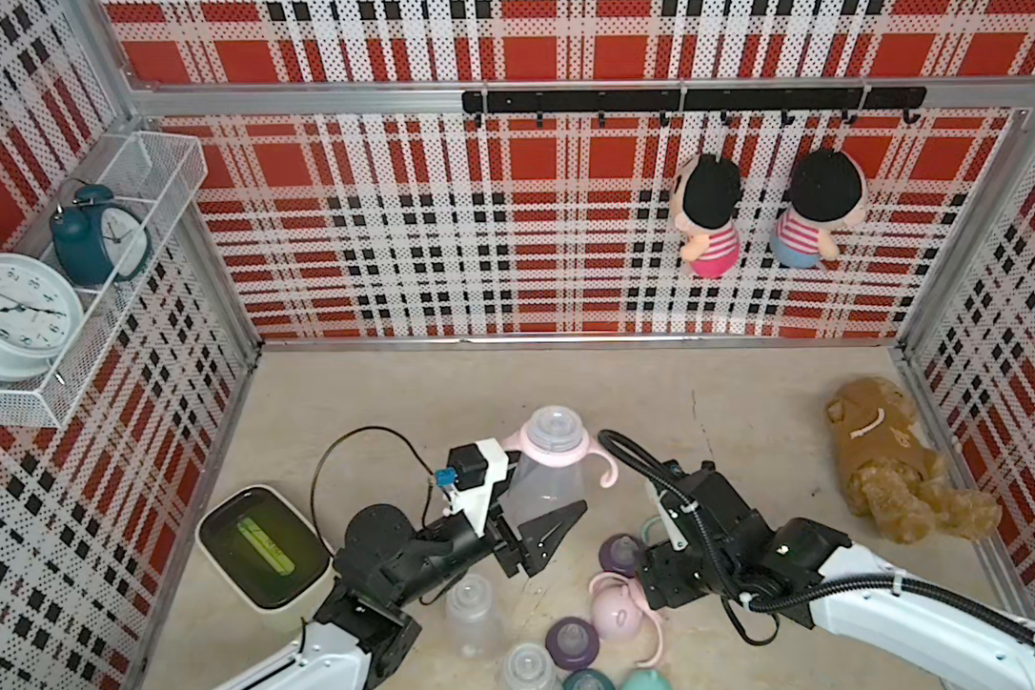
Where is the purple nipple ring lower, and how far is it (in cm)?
(573, 641), 87.5 cm
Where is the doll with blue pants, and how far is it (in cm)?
(827, 188), 93.7 cm
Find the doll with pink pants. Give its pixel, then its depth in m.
(705, 201), 0.965 m
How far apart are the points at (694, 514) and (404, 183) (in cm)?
69.6
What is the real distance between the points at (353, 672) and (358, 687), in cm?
2.3
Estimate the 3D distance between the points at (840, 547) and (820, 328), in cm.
77.4
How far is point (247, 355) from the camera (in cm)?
125.5
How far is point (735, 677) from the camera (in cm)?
87.1
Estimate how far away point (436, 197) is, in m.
1.065
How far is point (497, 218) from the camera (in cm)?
110.0
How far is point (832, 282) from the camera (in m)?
1.204
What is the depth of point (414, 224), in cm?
110.6
